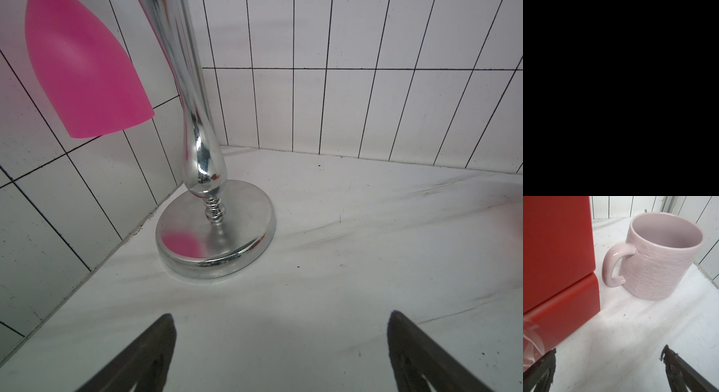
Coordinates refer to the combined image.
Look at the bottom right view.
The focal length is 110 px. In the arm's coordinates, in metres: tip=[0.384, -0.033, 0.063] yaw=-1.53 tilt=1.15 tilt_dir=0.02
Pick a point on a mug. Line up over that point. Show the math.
Mug: at (657, 272)
Going straight down, the gripper lands at: (610, 374)
Offset right in the picture ≈ 0.060 m
Offset up in the picture ≈ 0.105 m
Picture right, in the arm's axes = (cos(yaw), sin(yaw)) = (cos(-1.53), sin(-1.53)) = (0.041, -0.999)
Picture up, in the arm's axes = (-sin(yaw), cos(yaw)) = (0.999, 0.041)
Move = offset right × picture right + offset up × picture up = 0.060 × (0.041, -0.999) + 0.105 × (0.999, 0.041) = (0.107, -0.056) m
Target = tip + move = (0.384, -0.033) + (0.107, -0.056) = (0.491, -0.089) m
Length of the move = √(0.107² + (-0.056)²) = 0.121 m
Lined up before the move (within 0.02 m)? 0.121 ≥ 0.02, so no
